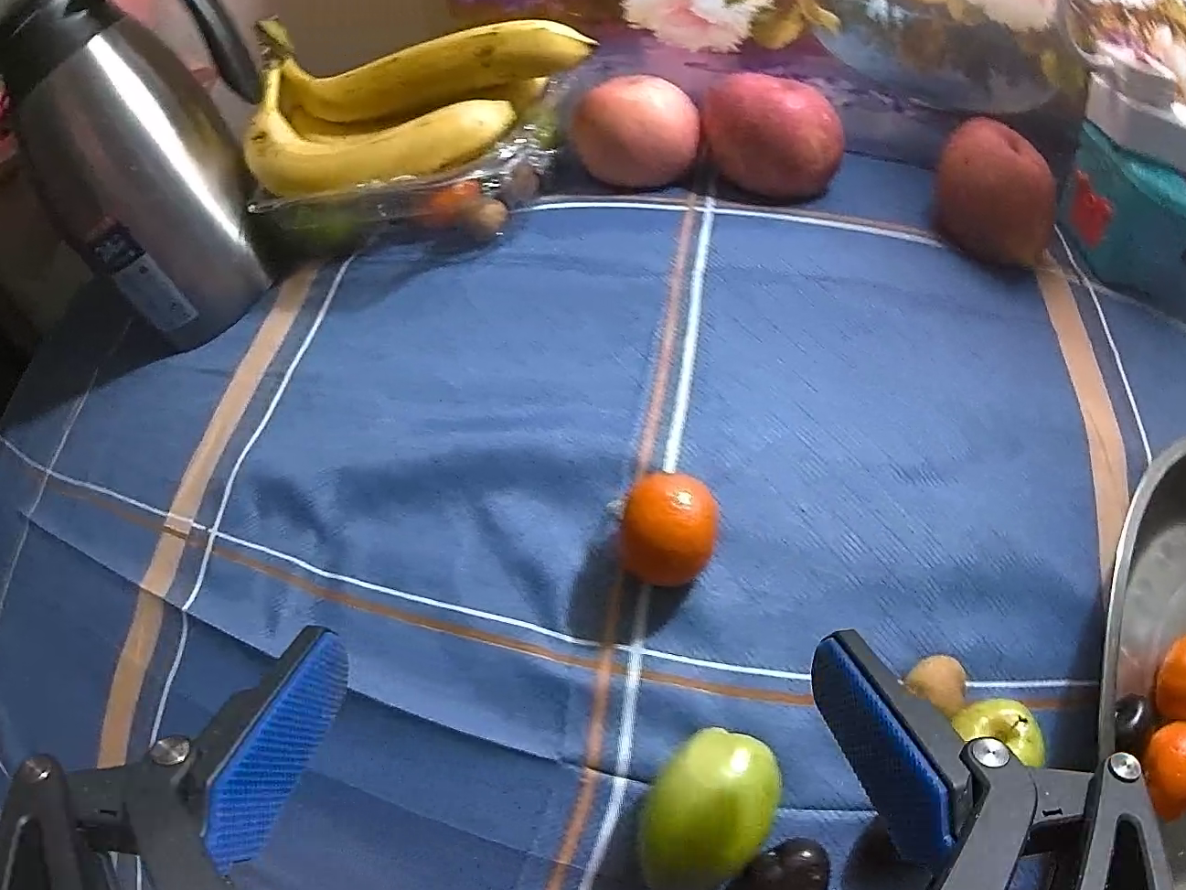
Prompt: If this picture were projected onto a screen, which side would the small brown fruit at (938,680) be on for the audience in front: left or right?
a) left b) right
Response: b

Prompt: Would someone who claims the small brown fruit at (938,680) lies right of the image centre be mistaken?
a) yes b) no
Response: b

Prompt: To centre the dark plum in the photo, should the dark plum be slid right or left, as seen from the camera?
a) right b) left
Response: b

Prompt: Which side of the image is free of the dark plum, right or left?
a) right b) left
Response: b

